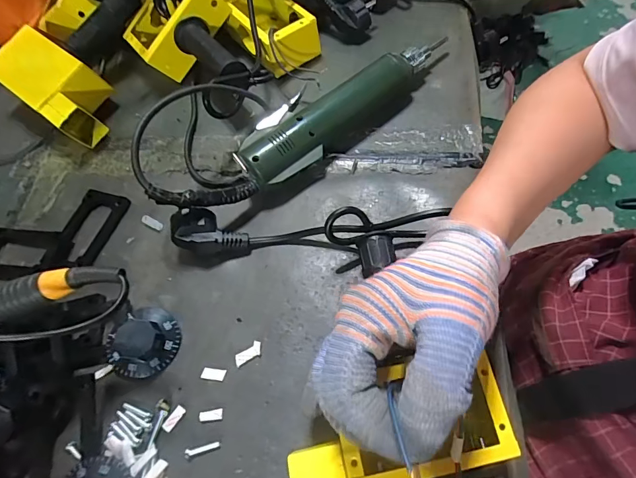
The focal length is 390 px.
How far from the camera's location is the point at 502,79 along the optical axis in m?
1.311

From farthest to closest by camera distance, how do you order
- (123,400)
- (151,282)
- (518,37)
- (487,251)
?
(518,37), (151,282), (123,400), (487,251)

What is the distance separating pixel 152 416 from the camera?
28.9 cm

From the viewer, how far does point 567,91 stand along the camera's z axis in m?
0.272

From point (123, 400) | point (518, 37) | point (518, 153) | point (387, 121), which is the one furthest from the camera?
point (518, 37)

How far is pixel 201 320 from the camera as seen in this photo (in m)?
0.317

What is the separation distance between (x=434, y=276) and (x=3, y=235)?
1.260ft

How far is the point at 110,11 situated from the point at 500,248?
454mm

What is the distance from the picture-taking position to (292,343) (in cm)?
29.7

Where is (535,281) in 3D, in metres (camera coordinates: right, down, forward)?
(0.209, 0.040, 0.351)

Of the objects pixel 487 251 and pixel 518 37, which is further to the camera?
pixel 518 37

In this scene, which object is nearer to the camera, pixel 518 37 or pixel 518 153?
pixel 518 153

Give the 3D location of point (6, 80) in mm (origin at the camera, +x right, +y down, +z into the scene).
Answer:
(-298, -155, 409)

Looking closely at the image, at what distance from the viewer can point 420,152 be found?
354 mm

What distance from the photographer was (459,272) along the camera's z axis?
0.180 meters

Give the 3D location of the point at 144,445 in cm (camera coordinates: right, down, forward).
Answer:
(-11.4, 13.8, 28.1)

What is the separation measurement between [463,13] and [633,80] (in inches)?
10.20

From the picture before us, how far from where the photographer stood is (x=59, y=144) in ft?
1.387

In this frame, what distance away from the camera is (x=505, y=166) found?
0.796 feet

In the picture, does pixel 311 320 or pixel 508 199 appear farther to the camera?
pixel 311 320

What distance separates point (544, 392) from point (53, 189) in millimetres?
476

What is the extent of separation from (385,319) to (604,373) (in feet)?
0.753

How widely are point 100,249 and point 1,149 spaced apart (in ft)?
0.601
